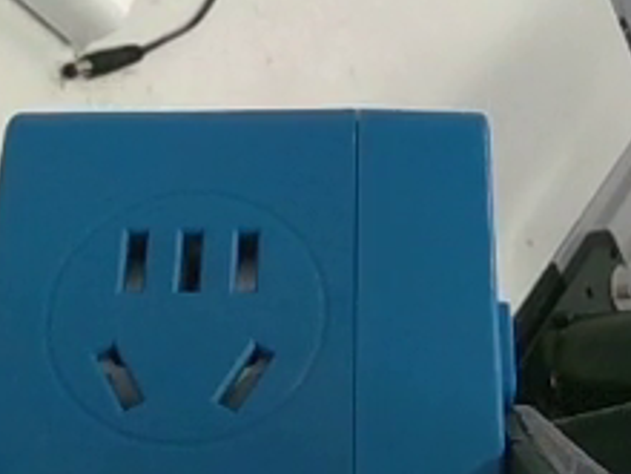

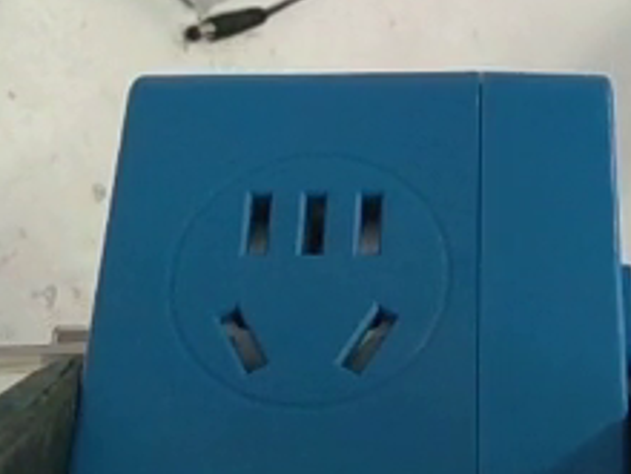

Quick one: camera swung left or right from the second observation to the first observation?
right
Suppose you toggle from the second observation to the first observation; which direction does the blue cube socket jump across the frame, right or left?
left
